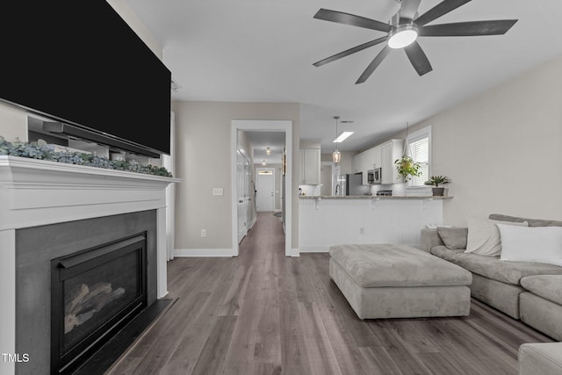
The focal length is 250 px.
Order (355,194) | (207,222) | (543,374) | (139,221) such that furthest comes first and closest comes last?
(355,194) → (207,222) → (139,221) → (543,374)

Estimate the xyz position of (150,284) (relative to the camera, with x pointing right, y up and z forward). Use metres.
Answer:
(-1.19, -0.88, 2.31)

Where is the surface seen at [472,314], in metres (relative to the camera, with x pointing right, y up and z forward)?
(1.68, -1.11, 2.20)

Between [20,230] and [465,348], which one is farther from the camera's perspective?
[465,348]

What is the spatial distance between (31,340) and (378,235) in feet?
14.8

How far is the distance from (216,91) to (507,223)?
401cm

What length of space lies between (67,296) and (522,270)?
3322 millimetres

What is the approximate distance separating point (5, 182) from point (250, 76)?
8.92ft

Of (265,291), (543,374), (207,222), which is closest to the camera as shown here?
(543,374)

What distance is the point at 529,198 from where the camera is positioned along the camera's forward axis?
300 centimetres

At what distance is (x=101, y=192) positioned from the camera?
1.60 metres

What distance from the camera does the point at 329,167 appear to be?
9.59 metres

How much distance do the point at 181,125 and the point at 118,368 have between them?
11.3 ft

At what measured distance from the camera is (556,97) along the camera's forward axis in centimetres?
274

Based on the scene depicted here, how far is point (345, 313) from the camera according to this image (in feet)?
7.27

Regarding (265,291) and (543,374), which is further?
(265,291)

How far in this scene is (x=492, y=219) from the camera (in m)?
3.13

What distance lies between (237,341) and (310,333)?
1.78ft

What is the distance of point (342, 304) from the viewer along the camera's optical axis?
7.84ft

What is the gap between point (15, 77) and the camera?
3.43ft

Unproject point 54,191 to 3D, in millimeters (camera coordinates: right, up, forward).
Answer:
(-1130, -22, 1259)

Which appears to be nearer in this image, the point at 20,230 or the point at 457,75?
the point at 20,230

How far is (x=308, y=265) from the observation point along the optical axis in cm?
366
